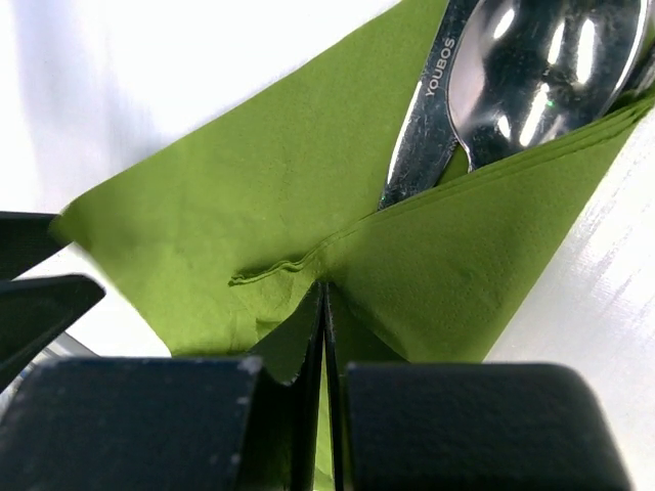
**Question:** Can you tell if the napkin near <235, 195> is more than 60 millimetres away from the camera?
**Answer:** Yes

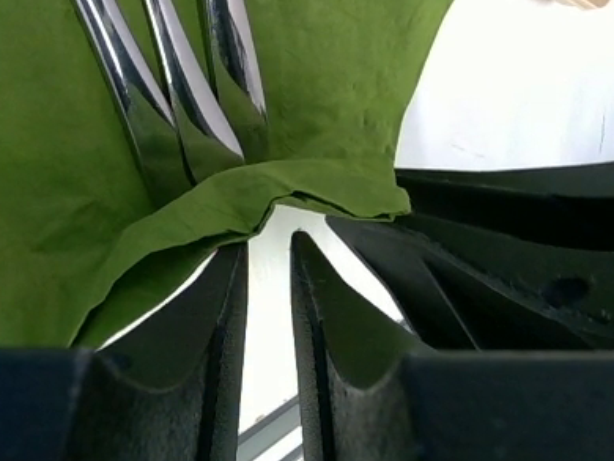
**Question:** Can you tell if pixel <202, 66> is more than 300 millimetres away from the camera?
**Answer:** No

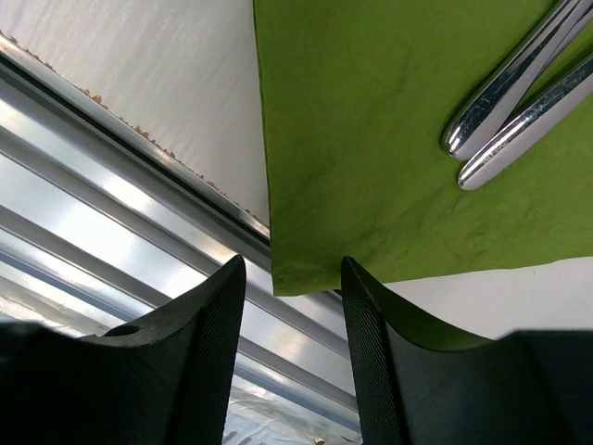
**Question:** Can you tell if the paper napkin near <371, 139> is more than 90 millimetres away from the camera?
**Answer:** Yes

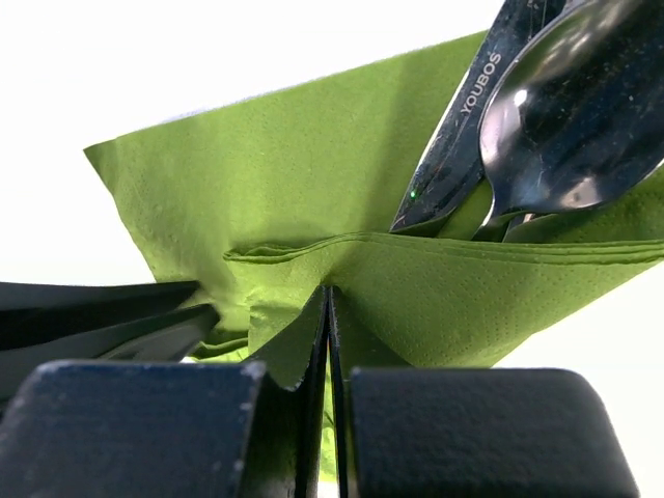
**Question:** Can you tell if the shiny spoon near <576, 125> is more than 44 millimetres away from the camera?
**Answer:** Yes

